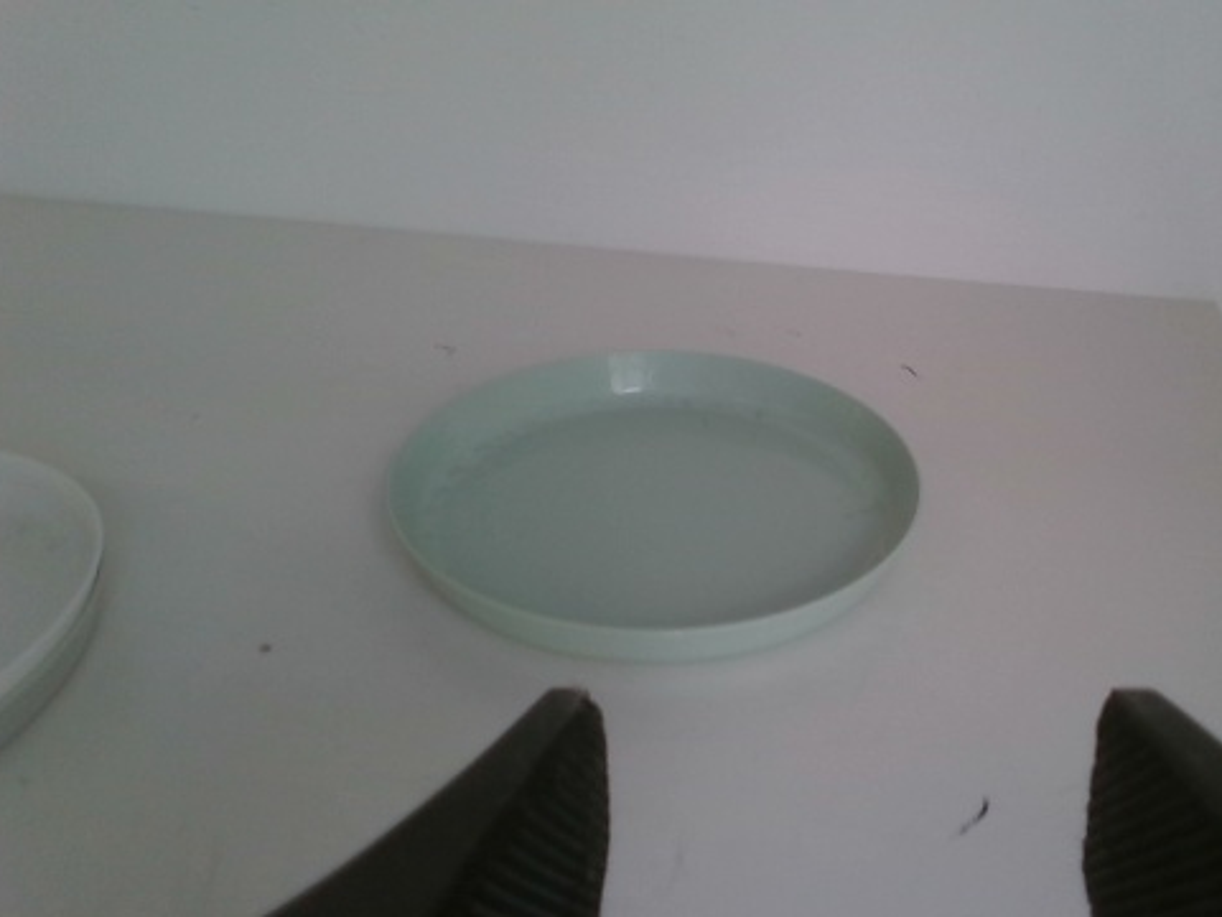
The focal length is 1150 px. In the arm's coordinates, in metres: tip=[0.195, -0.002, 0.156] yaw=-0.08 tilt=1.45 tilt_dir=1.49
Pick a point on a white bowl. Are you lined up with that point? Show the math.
White bowl: pixel (42, 518)
Spot straight below the gripper: below the picture
Gap right in the picture ≈ -0.256 m
Gap up in the picture ≈ 0.239 m
Picture right, in the arm's axes = (cos(yaw), sin(yaw)) = (cos(-0.08), sin(-0.08)) = (0.997, -0.080)
Picture up, in the arm's axes = (-sin(yaw), cos(yaw)) = (0.080, 0.997)
Move = gap right × picture right + gap up × picture up = -0.256 × (0.997, -0.080) + 0.239 × (0.080, 0.997) = (-0.236, 0.259) m
New position = tip + move = (0.195, -0.002) + (-0.236, 0.259) = (-0.041, 0.257) m
Length of the move = √((-0.236)² + 0.259²) = 0.350 m
Lined up (within 0.02 m)? 0.350 ≥ 0.02, so no
